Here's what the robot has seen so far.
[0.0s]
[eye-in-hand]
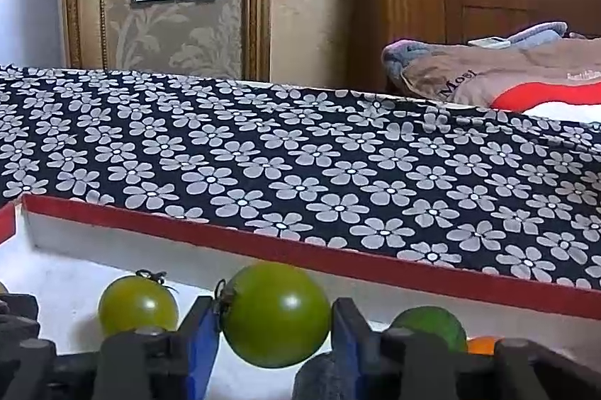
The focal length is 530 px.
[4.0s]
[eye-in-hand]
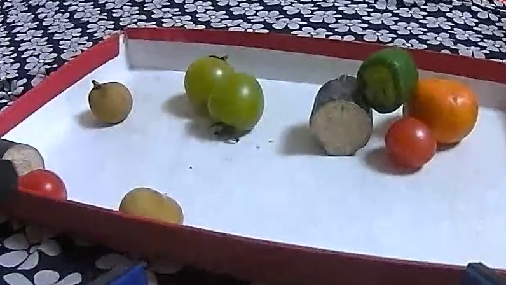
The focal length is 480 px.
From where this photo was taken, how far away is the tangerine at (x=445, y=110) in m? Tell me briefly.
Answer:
Looks like 0.256 meters.
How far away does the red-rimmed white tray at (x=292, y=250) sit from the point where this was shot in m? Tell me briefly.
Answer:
Close to 0.161 meters.
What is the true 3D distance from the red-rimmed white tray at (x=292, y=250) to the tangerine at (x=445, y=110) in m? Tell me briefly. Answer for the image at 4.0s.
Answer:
0.138 meters
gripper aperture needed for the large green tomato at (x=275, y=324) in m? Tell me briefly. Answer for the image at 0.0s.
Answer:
Around 0.030 meters across.
